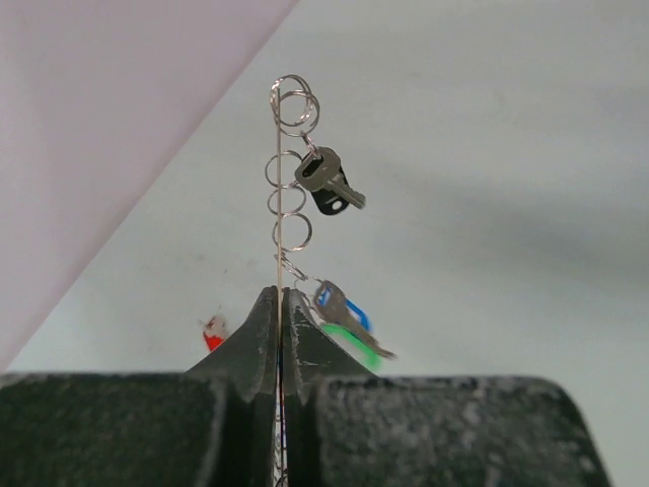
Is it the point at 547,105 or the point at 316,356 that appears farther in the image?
the point at 547,105

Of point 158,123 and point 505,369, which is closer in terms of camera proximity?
point 505,369

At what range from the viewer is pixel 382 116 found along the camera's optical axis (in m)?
0.546

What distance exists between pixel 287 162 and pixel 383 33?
23.7cm

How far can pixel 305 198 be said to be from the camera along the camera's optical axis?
0.521 meters

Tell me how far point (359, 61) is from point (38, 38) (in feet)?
1.353

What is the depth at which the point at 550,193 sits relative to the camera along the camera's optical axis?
414 mm

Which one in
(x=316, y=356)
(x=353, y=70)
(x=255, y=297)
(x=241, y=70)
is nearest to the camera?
(x=316, y=356)

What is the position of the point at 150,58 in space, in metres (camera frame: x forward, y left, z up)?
(0.608, 0.251, 0.267)

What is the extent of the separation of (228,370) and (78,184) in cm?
62.2

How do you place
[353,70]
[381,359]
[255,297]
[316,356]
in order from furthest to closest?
[353,70] → [255,297] → [381,359] → [316,356]

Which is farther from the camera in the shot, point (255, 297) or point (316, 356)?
point (255, 297)

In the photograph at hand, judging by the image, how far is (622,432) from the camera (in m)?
0.311

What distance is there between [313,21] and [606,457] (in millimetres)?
679

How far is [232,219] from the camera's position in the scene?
55.9 cm

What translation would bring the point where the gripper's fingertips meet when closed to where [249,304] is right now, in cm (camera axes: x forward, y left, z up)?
(33.3, 6.9, -4.9)

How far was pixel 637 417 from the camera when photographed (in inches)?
12.28

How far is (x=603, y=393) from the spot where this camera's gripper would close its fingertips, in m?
0.290

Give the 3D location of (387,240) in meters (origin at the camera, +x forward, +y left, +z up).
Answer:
(0.455, -0.064, 0.003)

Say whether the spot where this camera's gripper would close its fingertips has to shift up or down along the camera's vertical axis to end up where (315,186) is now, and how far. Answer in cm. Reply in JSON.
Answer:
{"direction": "up", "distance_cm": 4.7}

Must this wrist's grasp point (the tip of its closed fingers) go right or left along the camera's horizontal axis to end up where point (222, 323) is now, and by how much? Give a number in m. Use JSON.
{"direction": "left", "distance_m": 0.101}

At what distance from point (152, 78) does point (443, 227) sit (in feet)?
1.543

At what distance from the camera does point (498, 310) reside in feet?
1.246

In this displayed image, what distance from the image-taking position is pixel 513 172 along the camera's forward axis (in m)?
0.438

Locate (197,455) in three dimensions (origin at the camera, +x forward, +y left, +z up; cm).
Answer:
(3.1, 0.9, -1.5)

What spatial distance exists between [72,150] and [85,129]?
1.37 inches

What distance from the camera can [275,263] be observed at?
49.5 centimetres
